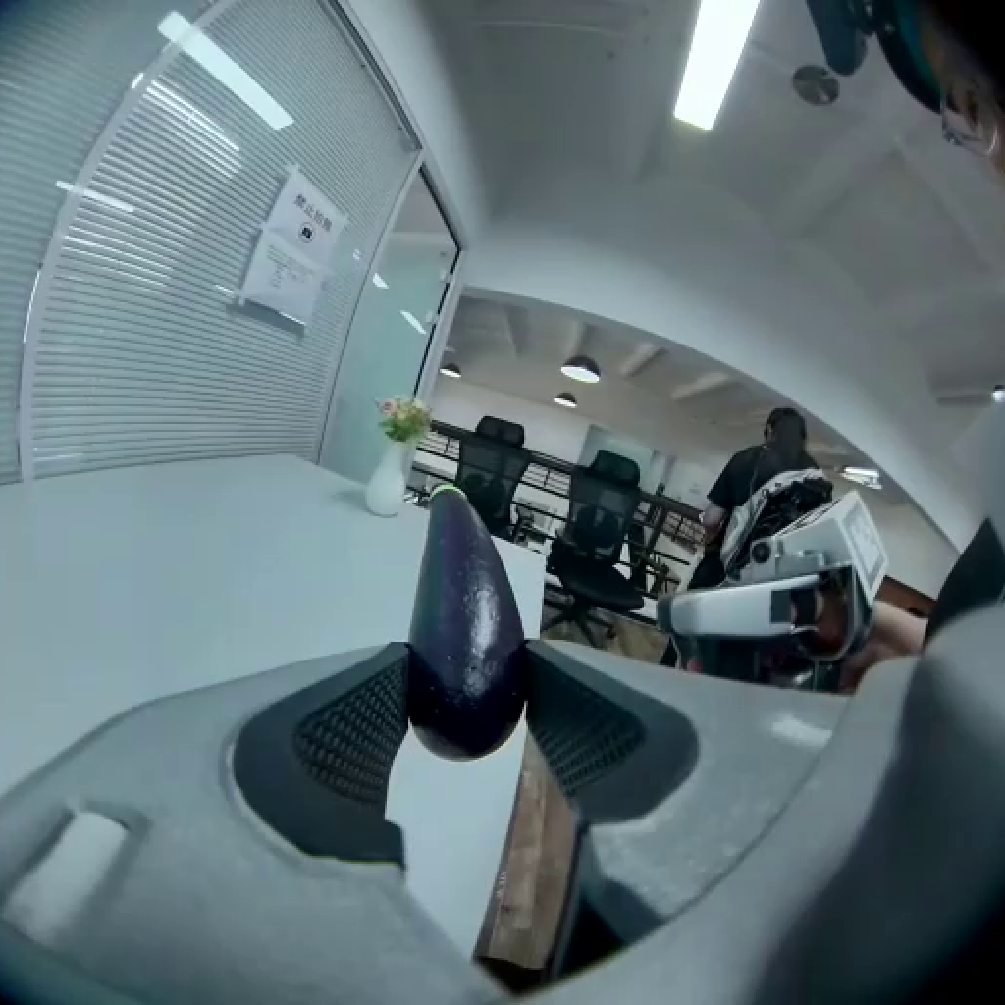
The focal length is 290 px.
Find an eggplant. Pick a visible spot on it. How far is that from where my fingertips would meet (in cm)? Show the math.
Where the fingertips would meet: pixel (496, 635), depth ~ 11.0 cm
Eggplant: pixel (466, 664), depth ~ 9.7 cm
Forward = object depth - fingertip depth = 9.7 - 11.0 = -1.3 cm
Right of the fingertips ~ -1.1 cm
Down from the fingertips ~ 0.5 cm
Straight-line distance = sqrt(forward**2 + right**2 + down**2) = sqrt((-1.3)**2 + (-1.1)**2 + 0.5**2) = 1.8 cm
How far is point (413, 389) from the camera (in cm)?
220.1
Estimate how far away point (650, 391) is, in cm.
349.7
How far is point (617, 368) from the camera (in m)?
3.514
